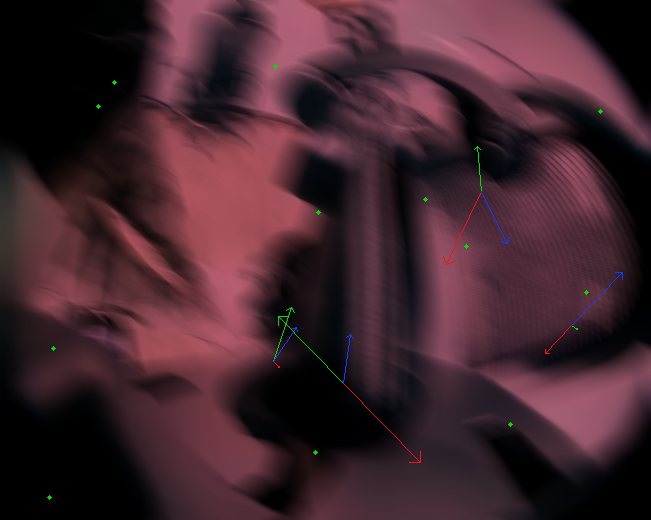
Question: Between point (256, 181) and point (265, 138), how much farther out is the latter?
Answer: 17.8 cm.

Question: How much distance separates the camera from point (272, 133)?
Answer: 137.0 cm.

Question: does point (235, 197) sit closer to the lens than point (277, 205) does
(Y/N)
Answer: Y.

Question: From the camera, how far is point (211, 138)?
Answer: 99.3 cm.

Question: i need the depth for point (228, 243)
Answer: 90.5 cm.

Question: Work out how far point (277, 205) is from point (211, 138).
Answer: 98.0 cm.

